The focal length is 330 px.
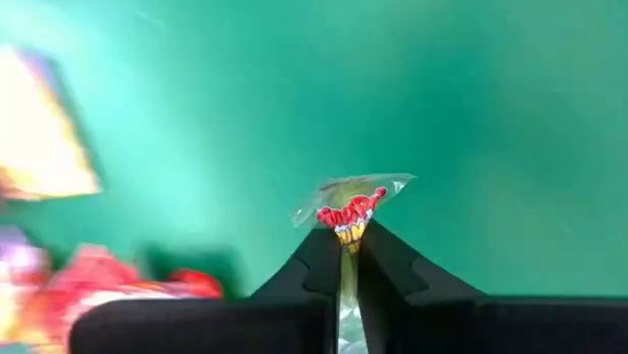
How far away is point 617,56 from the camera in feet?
0.329

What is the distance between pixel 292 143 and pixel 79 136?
12.7 cm

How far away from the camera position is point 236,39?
0.445 ft

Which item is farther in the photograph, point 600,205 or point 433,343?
point 600,205

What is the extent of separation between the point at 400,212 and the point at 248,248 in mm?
79

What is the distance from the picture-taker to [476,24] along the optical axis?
108 millimetres

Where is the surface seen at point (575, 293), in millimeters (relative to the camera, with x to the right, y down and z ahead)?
(99, 44, 126)

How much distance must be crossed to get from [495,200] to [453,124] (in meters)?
0.033

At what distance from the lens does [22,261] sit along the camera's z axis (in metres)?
0.217

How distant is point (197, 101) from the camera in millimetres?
151

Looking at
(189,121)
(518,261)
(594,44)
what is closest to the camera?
(594,44)

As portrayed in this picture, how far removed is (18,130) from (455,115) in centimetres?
22.5

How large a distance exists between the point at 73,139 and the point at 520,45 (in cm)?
21.3

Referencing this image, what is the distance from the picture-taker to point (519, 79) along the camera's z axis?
11.0 cm

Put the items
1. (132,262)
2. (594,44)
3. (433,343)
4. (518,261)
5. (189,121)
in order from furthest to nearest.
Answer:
(132,262), (189,121), (518,261), (594,44), (433,343)

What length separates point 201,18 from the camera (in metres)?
0.138

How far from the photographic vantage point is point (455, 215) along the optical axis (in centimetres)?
13.1

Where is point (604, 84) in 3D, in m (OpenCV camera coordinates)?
(0.090, -0.029, 0.103)

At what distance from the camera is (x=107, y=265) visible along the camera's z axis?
0.208 m

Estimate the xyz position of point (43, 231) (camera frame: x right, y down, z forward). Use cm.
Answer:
(-18.2, 3.7, 21.9)

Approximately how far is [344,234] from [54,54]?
0.595 feet

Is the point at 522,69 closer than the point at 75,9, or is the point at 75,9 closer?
the point at 522,69

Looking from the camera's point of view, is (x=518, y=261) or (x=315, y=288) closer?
(x=315, y=288)
